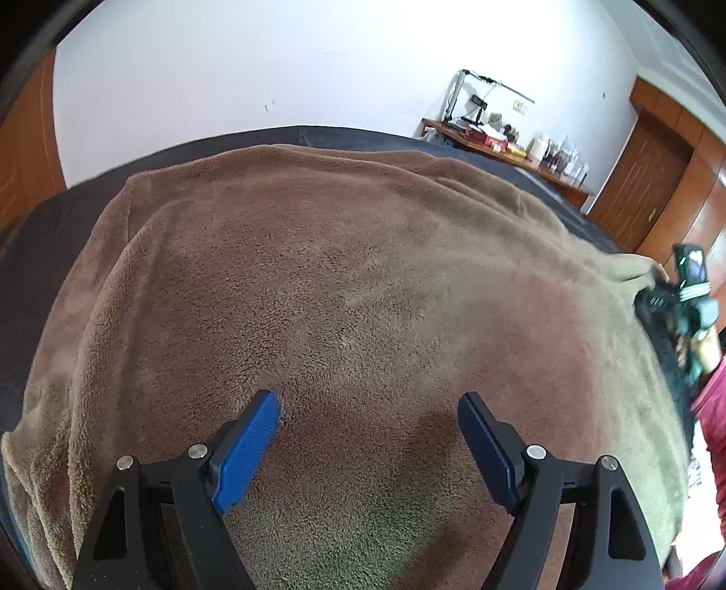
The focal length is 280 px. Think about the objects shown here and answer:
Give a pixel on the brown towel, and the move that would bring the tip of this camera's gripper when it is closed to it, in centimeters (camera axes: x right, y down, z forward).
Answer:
(345, 291), offset (-1.2, -5.1, 4.0)

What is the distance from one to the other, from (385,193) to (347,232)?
80 mm

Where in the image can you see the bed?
(41, 254)

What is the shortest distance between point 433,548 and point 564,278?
28.2cm

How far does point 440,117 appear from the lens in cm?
140.0

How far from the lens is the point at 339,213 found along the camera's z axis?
215 millimetres

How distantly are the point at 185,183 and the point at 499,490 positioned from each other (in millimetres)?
295

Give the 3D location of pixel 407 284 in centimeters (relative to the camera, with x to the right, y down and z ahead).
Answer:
(2.8, -2.2, 18.4)

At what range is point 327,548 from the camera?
88 mm

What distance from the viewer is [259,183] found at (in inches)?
8.48

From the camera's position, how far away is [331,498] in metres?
0.103

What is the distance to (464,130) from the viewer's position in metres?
1.353

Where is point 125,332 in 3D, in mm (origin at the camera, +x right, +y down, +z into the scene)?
(-138, 8, 118)

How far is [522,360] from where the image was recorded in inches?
6.57

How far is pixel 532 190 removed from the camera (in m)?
0.478

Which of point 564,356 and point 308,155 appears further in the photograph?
point 308,155

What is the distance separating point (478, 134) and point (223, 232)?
65.77 inches

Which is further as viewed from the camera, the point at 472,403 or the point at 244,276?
the point at 244,276
